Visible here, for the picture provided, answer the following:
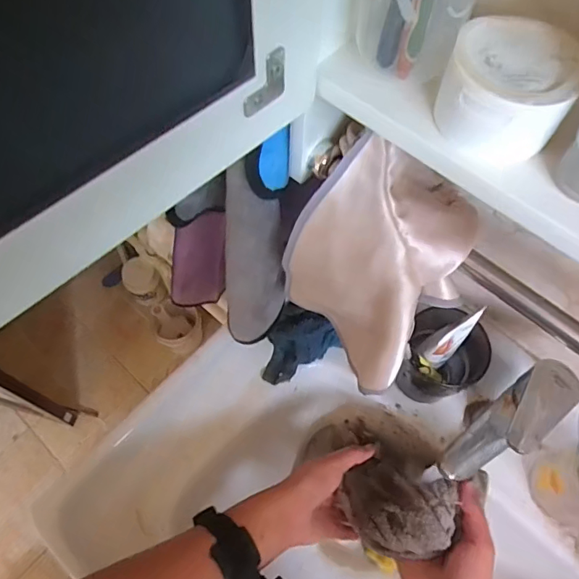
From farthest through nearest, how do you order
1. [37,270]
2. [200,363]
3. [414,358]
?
[200,363]
[414,358]
[37,270]

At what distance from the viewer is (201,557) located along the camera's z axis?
38.3 centimetres

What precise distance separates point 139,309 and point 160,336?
0.352 feet

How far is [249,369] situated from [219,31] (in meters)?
0.399

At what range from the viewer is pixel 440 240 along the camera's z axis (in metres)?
0.330

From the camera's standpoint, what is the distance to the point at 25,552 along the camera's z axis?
1.205m

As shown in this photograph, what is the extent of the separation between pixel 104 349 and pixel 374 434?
107.3 cm

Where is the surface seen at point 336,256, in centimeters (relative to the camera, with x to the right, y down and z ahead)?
(3.6, -2.5, 35.9)

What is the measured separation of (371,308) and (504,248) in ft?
0.566

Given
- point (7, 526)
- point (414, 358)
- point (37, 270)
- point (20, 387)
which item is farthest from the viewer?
point (7, 526)

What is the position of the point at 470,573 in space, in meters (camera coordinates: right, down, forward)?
(0.157, 0.247, 0.409)

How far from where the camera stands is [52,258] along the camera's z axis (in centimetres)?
22.1

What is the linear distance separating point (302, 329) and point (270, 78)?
341mm

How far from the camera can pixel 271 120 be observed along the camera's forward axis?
27.9 centimetres

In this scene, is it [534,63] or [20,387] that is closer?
[534,63]

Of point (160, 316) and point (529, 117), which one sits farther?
point (160, 316)

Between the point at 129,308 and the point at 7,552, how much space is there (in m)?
0.696

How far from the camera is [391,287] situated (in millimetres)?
341

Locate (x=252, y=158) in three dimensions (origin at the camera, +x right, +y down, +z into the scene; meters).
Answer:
(-0.026, -0.094, 0.338)

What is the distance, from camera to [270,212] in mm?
413

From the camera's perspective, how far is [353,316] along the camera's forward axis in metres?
0.404

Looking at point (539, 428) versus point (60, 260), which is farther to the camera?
point (539, 428)

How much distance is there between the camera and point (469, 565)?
1.350 feet
